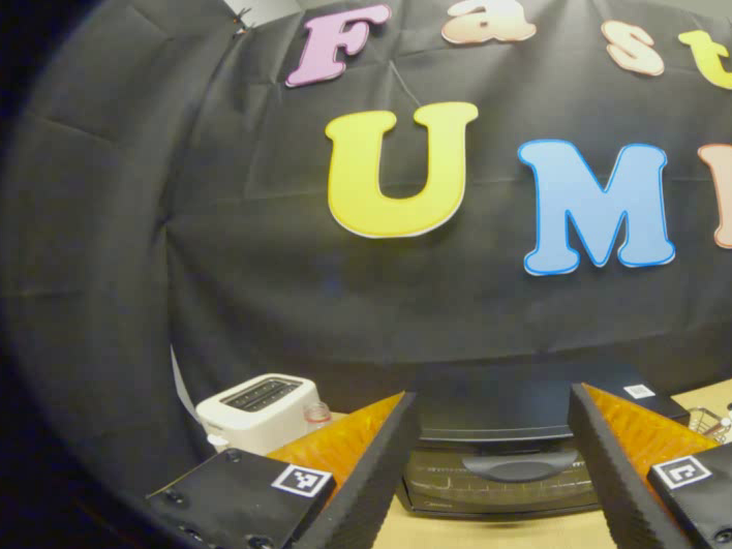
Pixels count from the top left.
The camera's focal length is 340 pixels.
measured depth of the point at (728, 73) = 35.4 cm
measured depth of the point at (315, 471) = 8.7 cm
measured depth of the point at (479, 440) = 28.8 cm
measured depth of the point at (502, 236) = 60.2 cm
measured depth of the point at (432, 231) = 64.1 cm
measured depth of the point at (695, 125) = 43.9 cm
